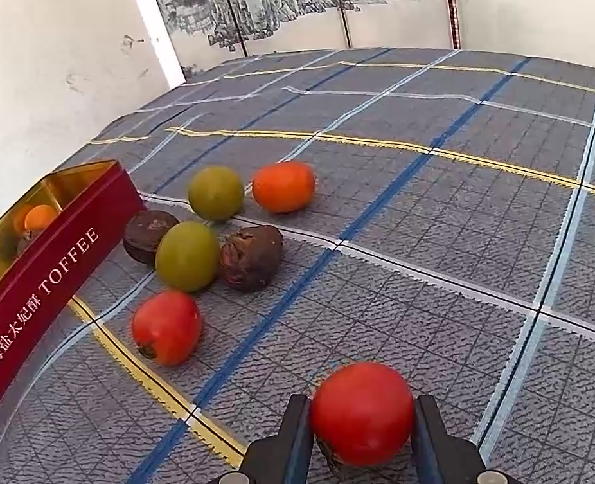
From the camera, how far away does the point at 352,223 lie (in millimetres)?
215

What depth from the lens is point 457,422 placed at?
0.377ft

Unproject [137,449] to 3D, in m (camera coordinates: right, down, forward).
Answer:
(-0.072, 0.084, 0.142)

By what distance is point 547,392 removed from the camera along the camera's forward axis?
11.1 centimetres

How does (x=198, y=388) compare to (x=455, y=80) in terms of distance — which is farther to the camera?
(x=455, y=80)

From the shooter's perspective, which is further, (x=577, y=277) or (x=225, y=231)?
(x=225, y=231)

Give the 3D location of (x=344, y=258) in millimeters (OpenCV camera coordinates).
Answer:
(23, 8, 195)

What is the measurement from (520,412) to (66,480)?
195 millimetres

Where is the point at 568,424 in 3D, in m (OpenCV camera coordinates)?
(0.090, 0.059, 0.098)

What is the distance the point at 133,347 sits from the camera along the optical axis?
191 millimetres

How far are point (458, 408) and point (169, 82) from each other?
6.866 ft

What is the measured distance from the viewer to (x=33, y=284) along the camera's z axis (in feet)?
0.743

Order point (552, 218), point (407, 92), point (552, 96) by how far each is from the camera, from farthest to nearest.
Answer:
point (407, 92)
point (552, 96)
point (552, 218)

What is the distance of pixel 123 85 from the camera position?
1.696 metres

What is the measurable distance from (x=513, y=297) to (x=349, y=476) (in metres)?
0.099

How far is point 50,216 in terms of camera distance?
35.7 cm

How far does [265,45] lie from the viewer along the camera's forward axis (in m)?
1.390

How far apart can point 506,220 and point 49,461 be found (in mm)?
264

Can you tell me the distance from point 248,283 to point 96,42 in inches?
74.85

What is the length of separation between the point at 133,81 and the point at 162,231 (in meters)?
1.850

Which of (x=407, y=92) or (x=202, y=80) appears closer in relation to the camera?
(x=407, y=92)

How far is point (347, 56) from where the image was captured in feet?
1.838

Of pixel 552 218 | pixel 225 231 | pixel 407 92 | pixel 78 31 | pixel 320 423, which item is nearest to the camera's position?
pixel 320 423
